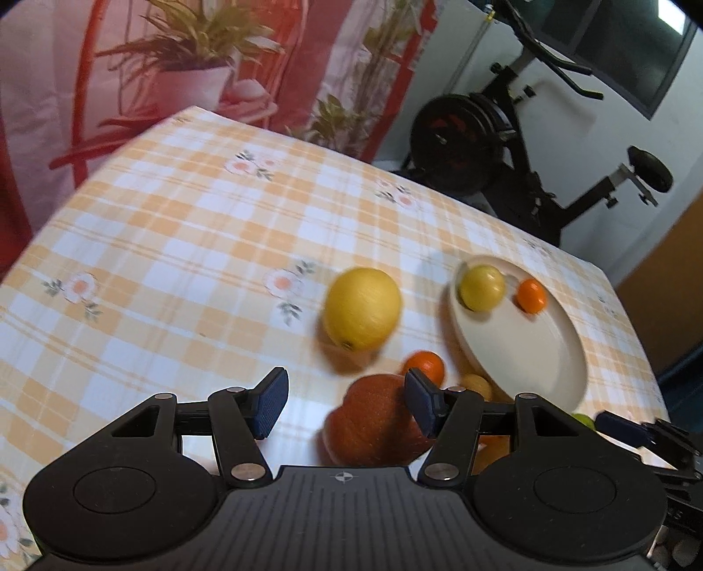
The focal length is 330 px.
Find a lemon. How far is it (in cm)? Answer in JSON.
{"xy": [363, 308], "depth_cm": 21.1}
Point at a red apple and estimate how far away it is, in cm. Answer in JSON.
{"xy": [374, 426], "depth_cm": 14.2}
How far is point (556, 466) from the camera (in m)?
0.053
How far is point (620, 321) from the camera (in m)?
0.457
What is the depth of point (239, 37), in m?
0.399
